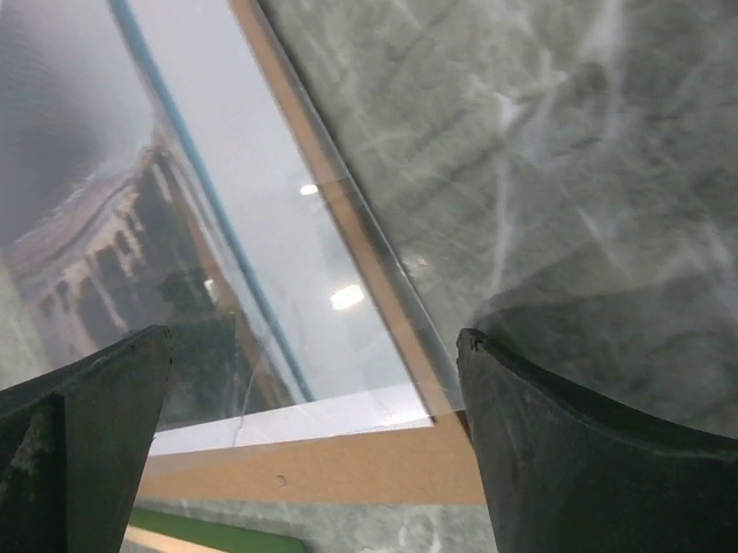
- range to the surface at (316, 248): 7.1 inches.
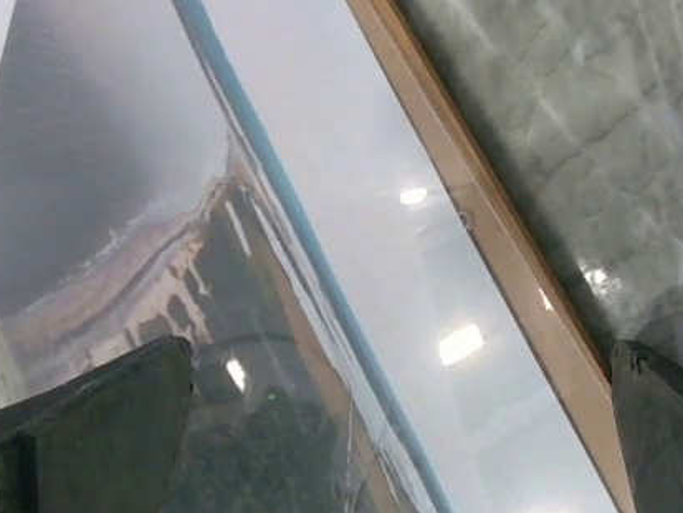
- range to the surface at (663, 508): 4.3 inches.
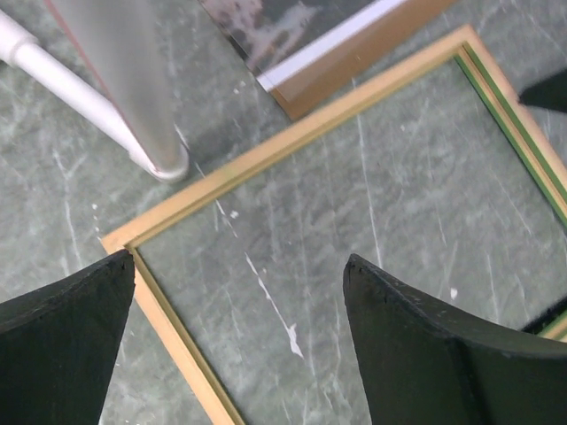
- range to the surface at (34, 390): 3.1 inches.
